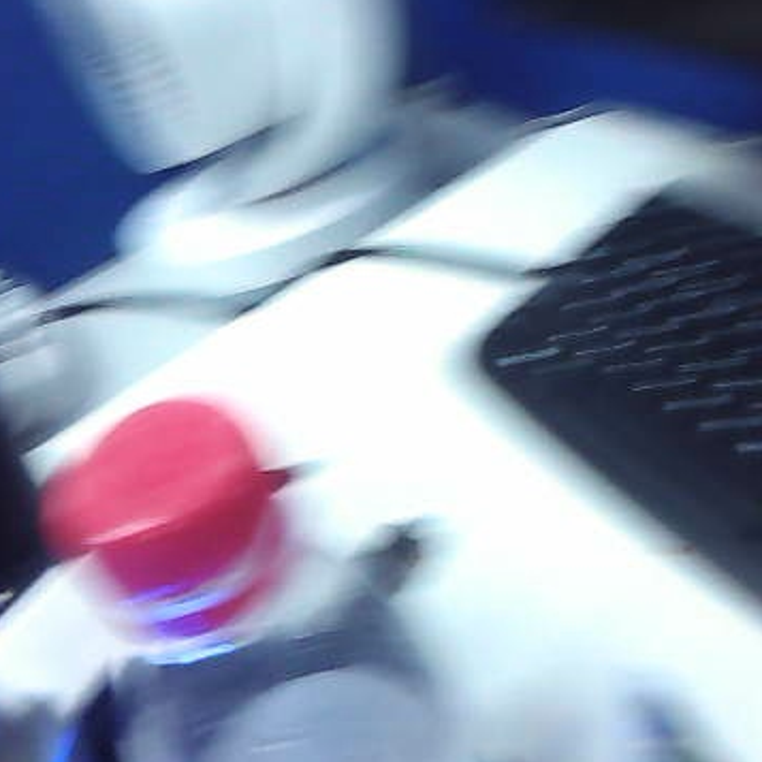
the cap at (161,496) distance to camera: 14.0 centimetres
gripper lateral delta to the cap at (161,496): 3.1 centimetres to the left
